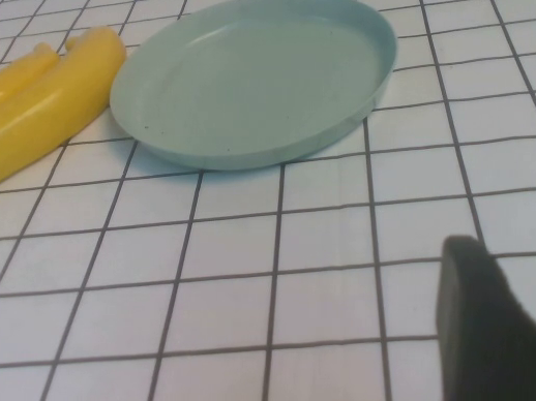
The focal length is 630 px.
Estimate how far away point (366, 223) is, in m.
0.32
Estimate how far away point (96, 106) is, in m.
0.43
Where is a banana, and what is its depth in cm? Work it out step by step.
Pixel: (40, 117)
Edge pixels: (22, 91), (63, 140)
Size in the image = √((63 − 22)² + (140 − 91)²) = 64 px
Physical size ≈ 4.0 cm
Depth = focal length × physical size ÷ size in the image = 630 × 4.0 ÷ 64 = 39.4 cm
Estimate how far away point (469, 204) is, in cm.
31.9
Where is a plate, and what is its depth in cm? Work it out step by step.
Pixel: (254, 81)
Edge pixels: (113, 112), (395, 51)
Size in the image = √((395 − 113)² + (112 − 51)²) = 289 px
Physical size ≈ 18.8 cm
Depth = focal length × physical size ÷ size in the image = 630 × 18.8 ÷ 289 = 41.0 cm
